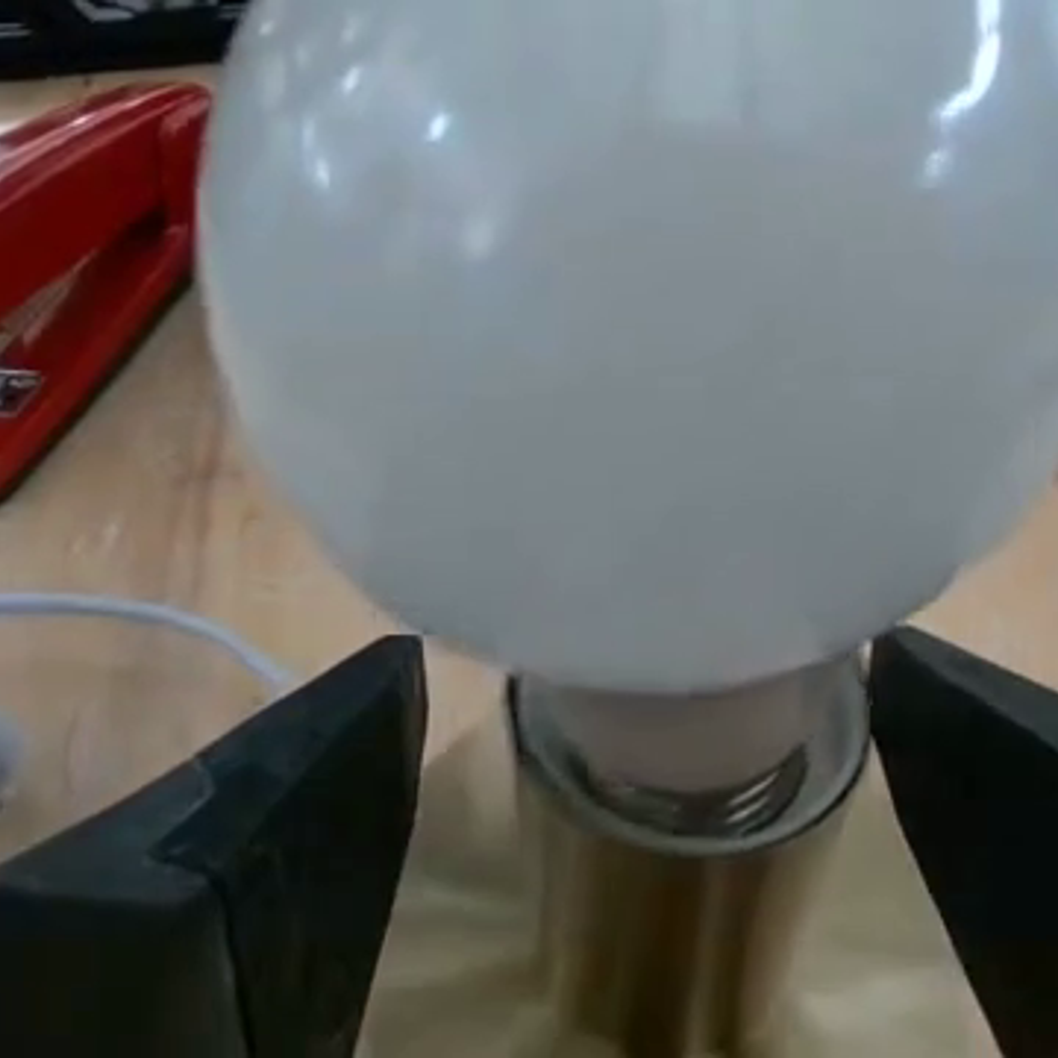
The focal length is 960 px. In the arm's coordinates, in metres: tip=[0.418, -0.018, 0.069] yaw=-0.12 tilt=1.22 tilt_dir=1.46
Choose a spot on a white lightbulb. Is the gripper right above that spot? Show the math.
White lightbulb: at (659, 260)
Spot straight below the gripper: (639, 986)
Gap right in the image ≈ -0.004 m
Gap up in the image ≈ -0.021 m (as if seen from straight overhead; perspective puts the point's pixel above the landing spot)
Image right, in the arm's axes = (cos(yaw), sin(yaw)) = (cos(-0.12), sin(-0.12)) = (0.993, -0.120)
Image up, in the arm's axes = (-sin(yaw), cos(yaw)) = (0.120, 0.993)
Move = gap right × image right + gap up × image up = -0.004 × (0.993, -0.120) + (-0.021) × (0.120, 0.993) = (-0.006, -0.020) m
Target = tip + move = (0.418, -0.018) + (-0.006, -0.020) = (0.412, -0.038) m
Length of the move = √((-0.006)² + (-0.020)²) = 0.021 m
Lined up (within 0.02 m)? 0.021 ≥ 0.02, so no
